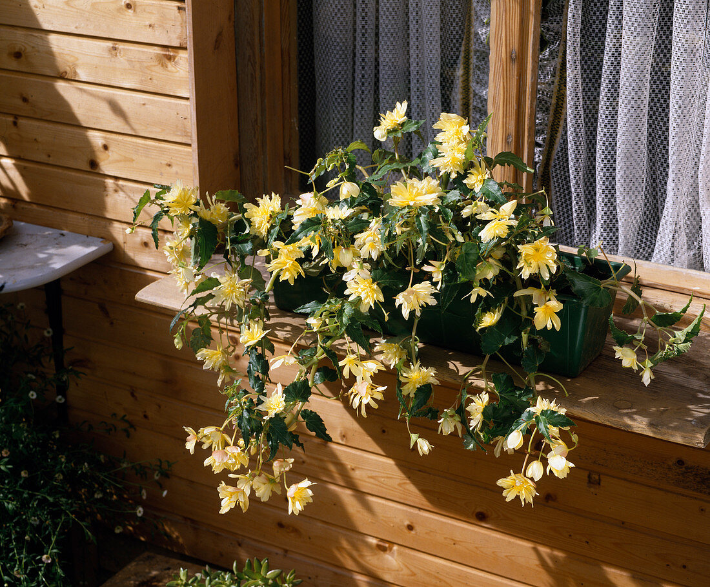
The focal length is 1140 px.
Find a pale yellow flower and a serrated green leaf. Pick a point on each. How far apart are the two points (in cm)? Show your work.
Pale yellow flower: pixel (537, 259), depth ≈ 176.0 cm
Serrated green leaf: pixel (588, 289), depth ≈ 181.7 cm
Difference in the image plane ≈ 10.2 cm
Depth difference = 181.7 - 176.0 = 5.7 cm
Total distance = √(difference in the image plane² + depth difference²) = √(10.2² + 5.7²) = 11.7 cm
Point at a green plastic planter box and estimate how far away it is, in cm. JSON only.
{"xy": [461, 321], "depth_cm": 200.5}
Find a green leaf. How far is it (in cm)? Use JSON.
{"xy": [204, 242], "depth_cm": 201.2}
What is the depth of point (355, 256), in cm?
189.3
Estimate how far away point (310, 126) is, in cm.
241.4
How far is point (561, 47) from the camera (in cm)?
207.6
